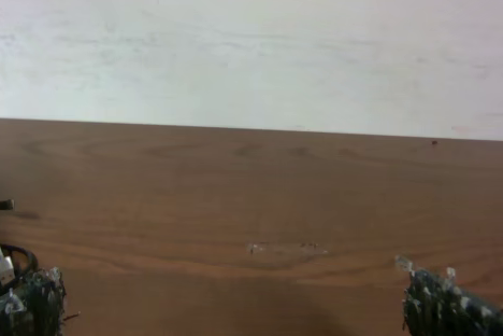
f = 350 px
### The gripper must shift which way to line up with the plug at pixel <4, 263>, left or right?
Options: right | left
left

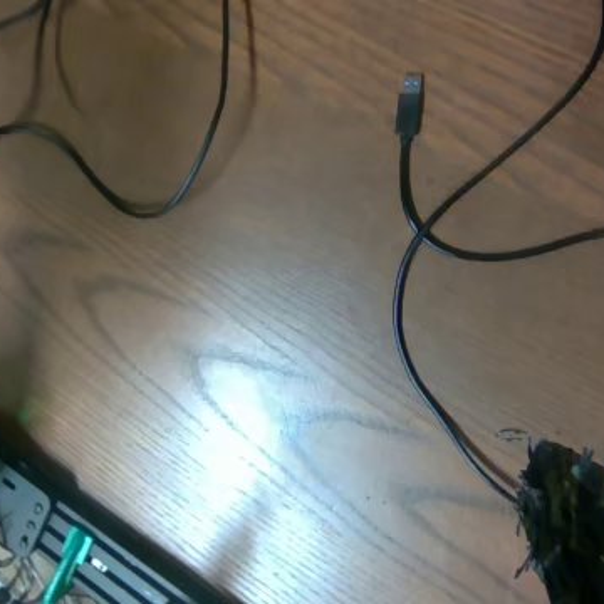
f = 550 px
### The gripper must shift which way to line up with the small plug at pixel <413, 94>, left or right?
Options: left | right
right

